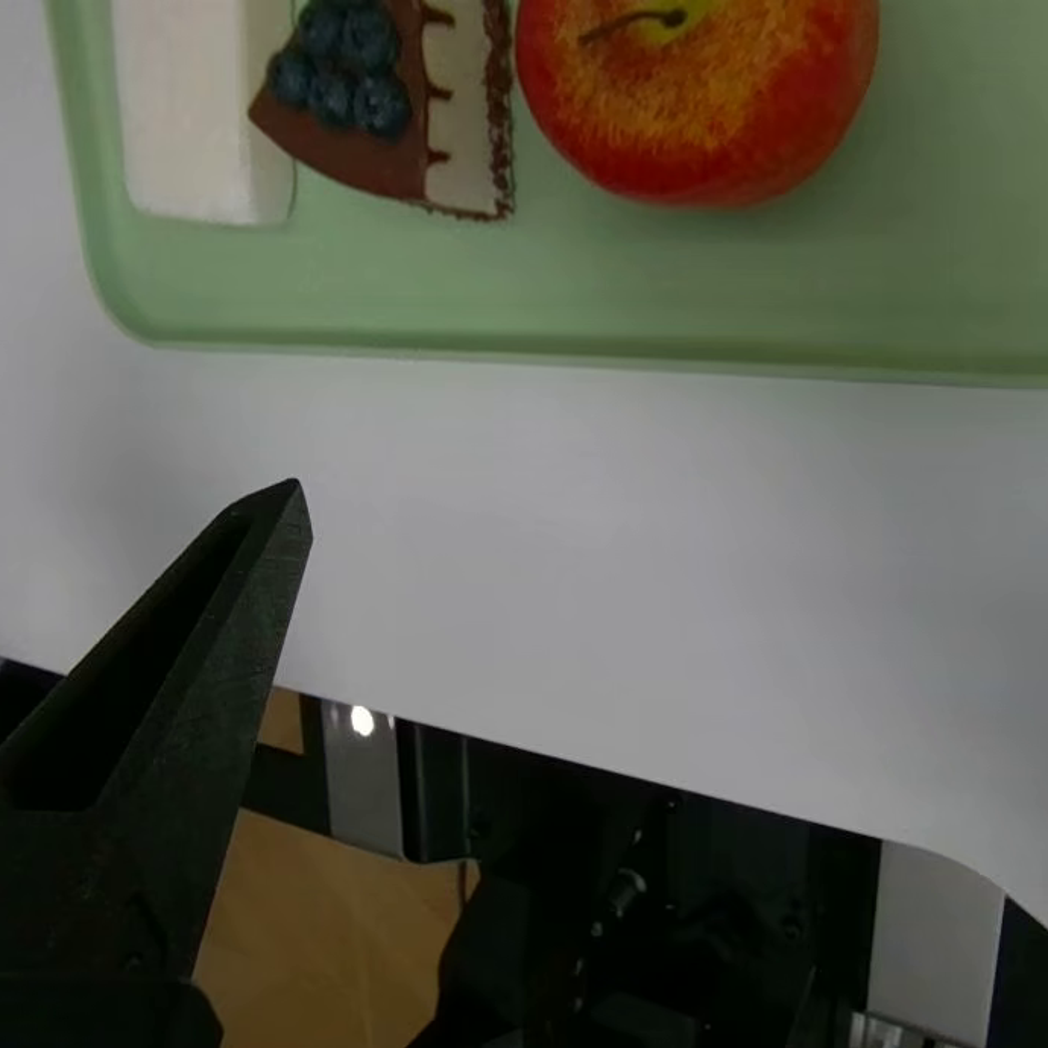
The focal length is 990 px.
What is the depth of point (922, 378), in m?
0.257
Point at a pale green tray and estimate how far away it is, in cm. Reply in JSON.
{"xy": [986, 255], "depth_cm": 24.5}
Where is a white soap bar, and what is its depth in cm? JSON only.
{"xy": [208, 172], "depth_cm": 32.5}
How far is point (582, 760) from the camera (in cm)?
34.9
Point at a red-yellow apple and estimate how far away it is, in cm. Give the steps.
Pixel: (694, 96)
Edges: (529, 103), (860, 103)
Apparent size = 860 - 529 = 331 px
True size: about 7.3 cm
Distance from the camera = focal length * true size / apparent size = 990 * 7.3 / 331 = 21.8 cm
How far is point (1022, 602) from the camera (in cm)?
26.2
